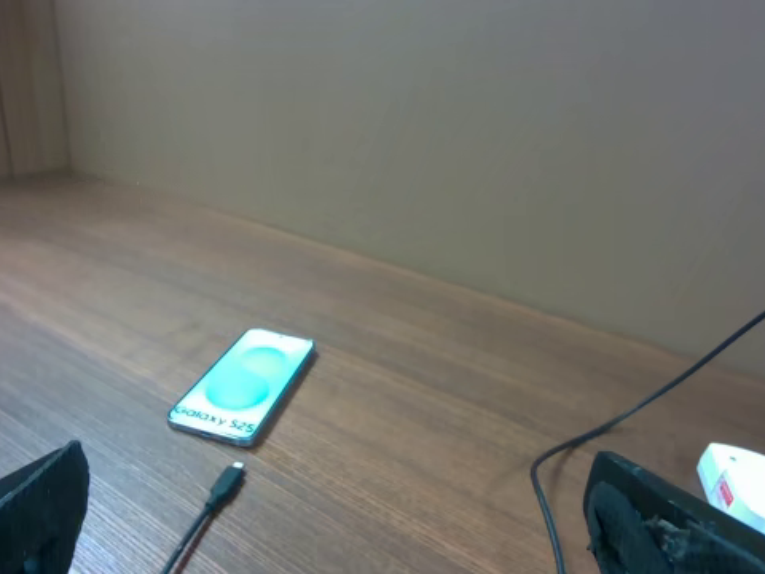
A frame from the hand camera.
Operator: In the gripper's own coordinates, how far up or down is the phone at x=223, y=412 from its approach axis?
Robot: 171 millimeters down
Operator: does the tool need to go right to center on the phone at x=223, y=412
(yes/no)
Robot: no
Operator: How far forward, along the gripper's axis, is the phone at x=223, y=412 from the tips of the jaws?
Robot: 234 millimeters
